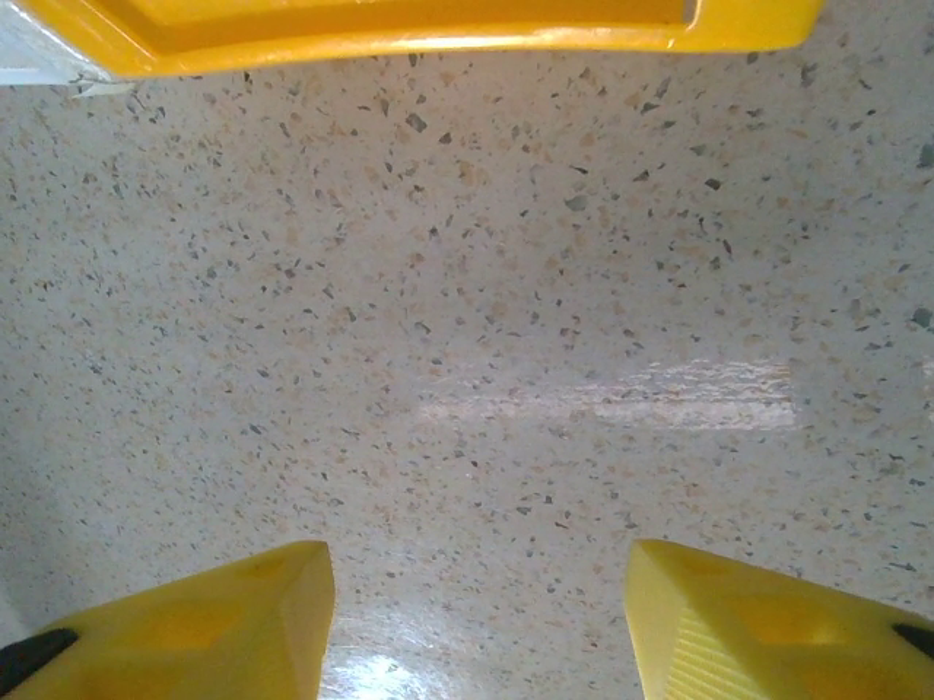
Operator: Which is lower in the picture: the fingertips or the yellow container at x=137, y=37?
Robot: The fingertips are lower in the picture.
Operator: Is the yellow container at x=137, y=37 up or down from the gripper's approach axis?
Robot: It's up.
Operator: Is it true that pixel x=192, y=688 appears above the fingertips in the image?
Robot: No.
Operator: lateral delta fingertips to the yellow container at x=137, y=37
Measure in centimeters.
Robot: Best guess: 5.8 centimeters to the left.
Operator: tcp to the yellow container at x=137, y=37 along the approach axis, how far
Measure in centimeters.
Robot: About 4.2 centimeters.
